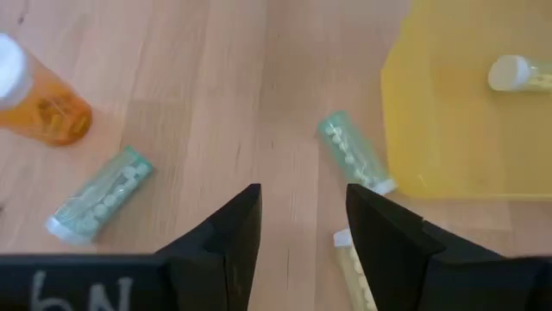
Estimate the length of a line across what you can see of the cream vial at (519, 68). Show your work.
True size ≈ 2.7 cm
Edges: (519, 91), (520, 56)
Apparent size = sqrt((520 - 519)^2 + (91 - 56)^2) = 35 px
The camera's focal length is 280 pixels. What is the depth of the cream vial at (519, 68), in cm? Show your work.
Depth = focal length * true size / apparent size = 280 * 2.7 / 35 = 21.6 cm
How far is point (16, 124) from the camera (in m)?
0.151
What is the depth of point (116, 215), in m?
0.177
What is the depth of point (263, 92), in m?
0.209
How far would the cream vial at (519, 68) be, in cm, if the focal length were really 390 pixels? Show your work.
Depth = focal length * true size / apparent size = 390 * 2.7 / 35 = 30.1 cm
